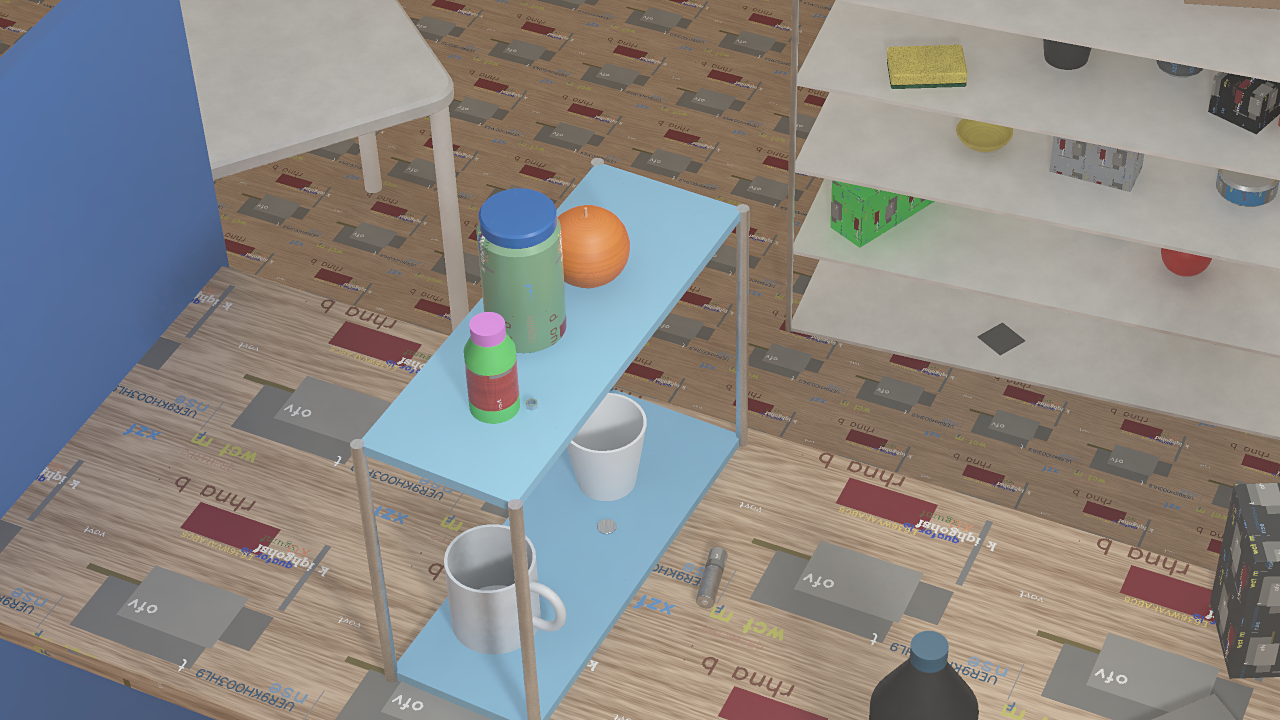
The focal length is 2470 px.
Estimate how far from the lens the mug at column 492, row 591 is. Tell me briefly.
Approximately 2.28 m.
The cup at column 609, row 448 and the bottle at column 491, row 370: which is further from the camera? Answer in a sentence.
The cup is farther.
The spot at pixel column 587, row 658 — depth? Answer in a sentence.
The spot at pixel column 587, row 658 sits about 2.34 m away.
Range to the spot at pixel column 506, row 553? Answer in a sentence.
The depth is 2.36 m.
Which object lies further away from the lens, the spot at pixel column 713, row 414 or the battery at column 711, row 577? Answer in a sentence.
The spot at pixel column 713, row 414, it's more distant.
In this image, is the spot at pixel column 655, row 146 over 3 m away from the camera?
yep
